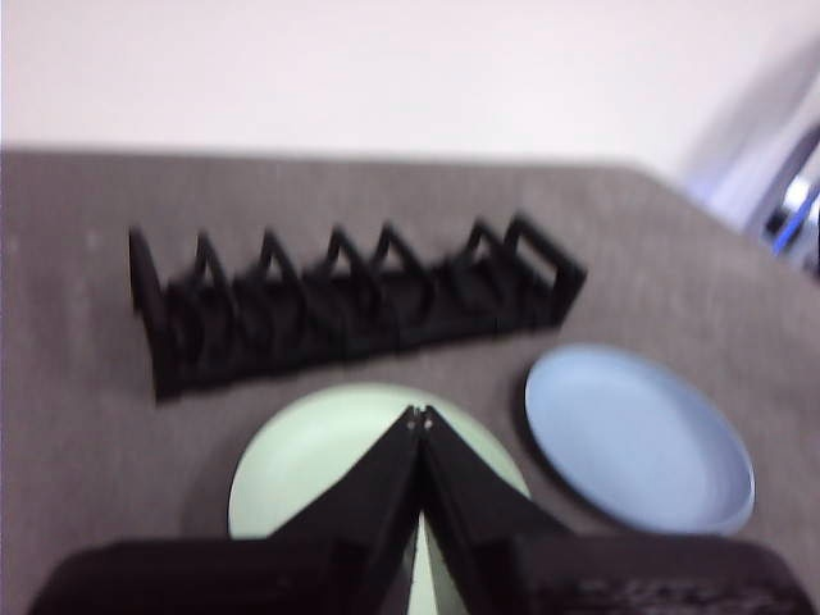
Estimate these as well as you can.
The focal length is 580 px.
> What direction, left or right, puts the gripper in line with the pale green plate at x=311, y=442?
left
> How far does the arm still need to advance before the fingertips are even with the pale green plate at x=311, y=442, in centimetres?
About 24.3cm along the axis.
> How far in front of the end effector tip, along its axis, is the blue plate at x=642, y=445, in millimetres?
326mm ahead.
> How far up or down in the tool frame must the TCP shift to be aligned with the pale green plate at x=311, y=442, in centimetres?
It's 16.5cm down.
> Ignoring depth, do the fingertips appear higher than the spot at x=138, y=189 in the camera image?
No.
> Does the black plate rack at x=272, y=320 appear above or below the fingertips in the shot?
The black plate rack at x=272, y=320 appears above the fingertips in the shot.
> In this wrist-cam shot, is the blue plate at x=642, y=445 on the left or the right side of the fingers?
I'd say right.
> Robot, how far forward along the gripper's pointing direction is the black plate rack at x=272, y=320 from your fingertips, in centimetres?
33.5cm from the fingertips.
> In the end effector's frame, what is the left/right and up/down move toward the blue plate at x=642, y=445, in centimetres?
You'd move 19.7cm right and 22.2cm down.
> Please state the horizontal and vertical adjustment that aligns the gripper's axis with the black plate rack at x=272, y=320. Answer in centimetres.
You'd move 12.3cm left and 10.7cm down.
